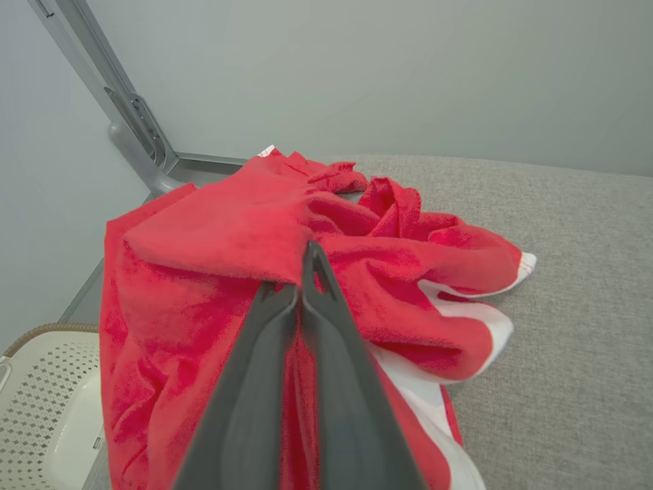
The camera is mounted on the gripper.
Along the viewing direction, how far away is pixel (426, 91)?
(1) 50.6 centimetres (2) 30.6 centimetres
(1)
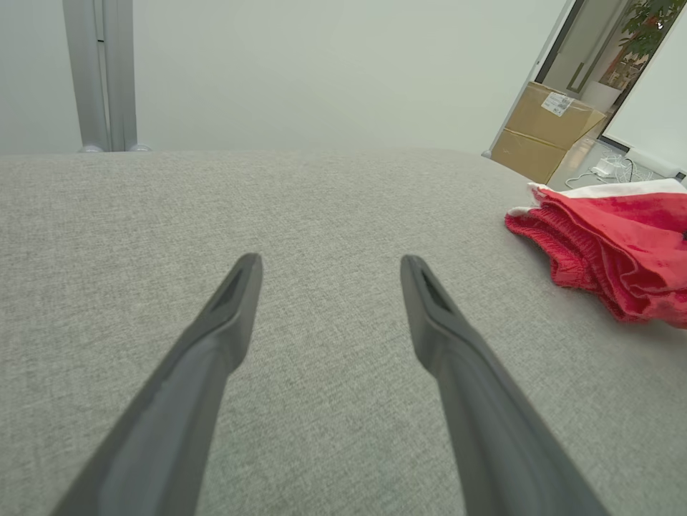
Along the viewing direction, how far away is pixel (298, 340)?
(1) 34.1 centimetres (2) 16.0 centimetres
(2)
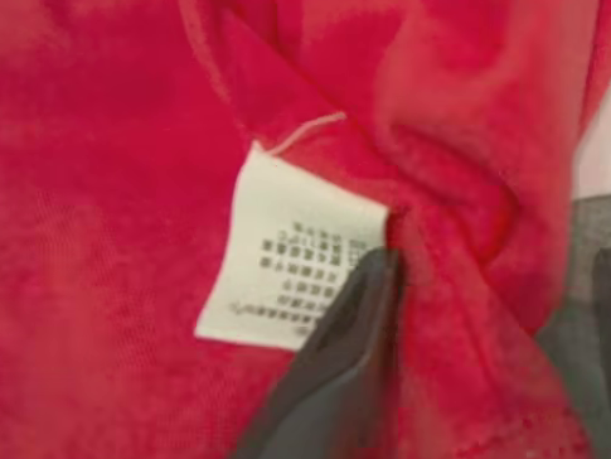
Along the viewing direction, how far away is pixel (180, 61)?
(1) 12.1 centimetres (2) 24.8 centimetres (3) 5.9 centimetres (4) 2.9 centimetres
(1)
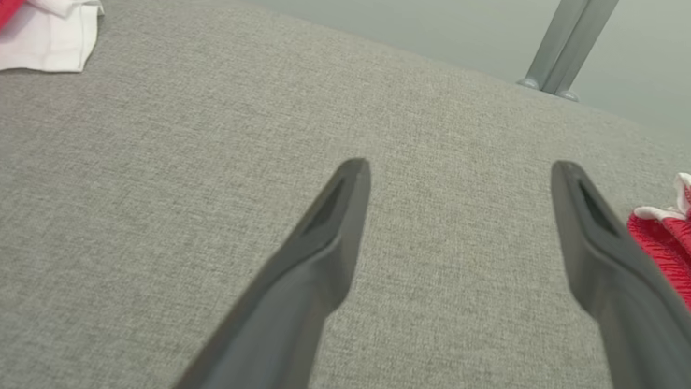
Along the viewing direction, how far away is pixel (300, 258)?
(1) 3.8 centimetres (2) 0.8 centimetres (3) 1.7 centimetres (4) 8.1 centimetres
(4)
